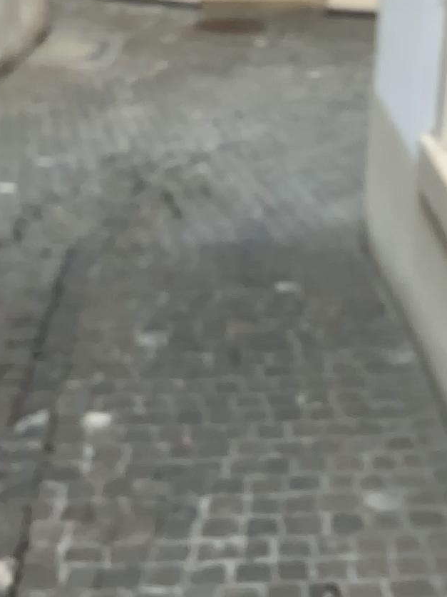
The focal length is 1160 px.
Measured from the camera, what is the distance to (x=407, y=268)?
4.23 metres

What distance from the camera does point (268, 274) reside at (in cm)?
473

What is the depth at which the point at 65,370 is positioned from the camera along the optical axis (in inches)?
153

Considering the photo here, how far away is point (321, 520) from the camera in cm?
297

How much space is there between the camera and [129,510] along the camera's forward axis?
3.05 meters

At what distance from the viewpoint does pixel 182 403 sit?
3.65 m

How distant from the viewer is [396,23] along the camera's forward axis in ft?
14.4

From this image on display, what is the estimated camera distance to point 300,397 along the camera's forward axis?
3673 millimetres

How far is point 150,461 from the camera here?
10.8 feet
